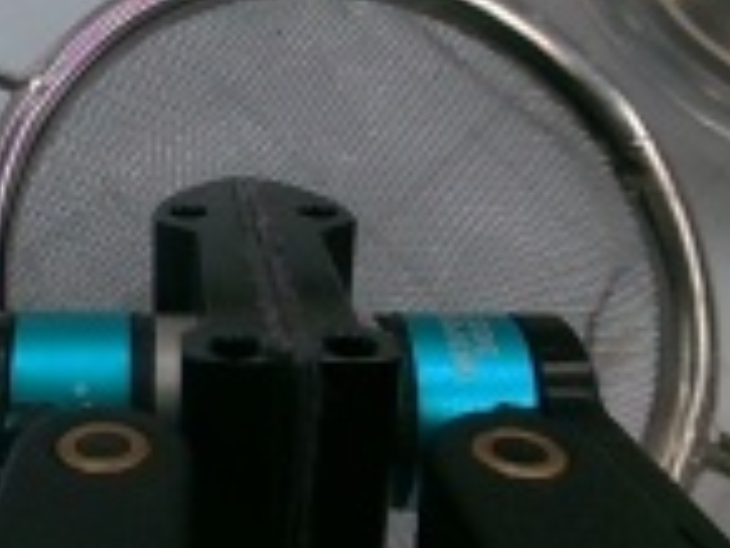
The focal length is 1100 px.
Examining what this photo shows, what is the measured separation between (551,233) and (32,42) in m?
0.07

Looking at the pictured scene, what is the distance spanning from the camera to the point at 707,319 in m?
0.10

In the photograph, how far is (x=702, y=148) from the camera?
146 mm

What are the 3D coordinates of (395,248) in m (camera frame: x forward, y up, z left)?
(0.131, 0.003, -0.003)

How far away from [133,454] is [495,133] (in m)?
0.09

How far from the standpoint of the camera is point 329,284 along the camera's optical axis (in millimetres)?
83

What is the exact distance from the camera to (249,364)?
2.82 inches

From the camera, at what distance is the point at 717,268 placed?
0.462 feet

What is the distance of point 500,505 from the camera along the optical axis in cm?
6.6

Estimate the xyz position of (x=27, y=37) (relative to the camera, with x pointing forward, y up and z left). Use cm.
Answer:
(12.8, 2.9, 4.1)

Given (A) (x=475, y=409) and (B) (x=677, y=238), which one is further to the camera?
(B) (x=677, y=238)

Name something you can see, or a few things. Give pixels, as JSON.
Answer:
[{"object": "mesh strainer", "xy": [329, 153]}]

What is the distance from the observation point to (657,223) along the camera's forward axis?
0.356 ft

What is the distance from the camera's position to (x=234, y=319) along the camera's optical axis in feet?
0.25

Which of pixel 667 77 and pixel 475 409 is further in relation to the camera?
pixel 667 77

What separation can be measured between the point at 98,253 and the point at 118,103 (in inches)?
0.78

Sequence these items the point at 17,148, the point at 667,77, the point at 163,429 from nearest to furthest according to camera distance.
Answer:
the point at 163,429 < the point at 17,148 < the point at 667,77
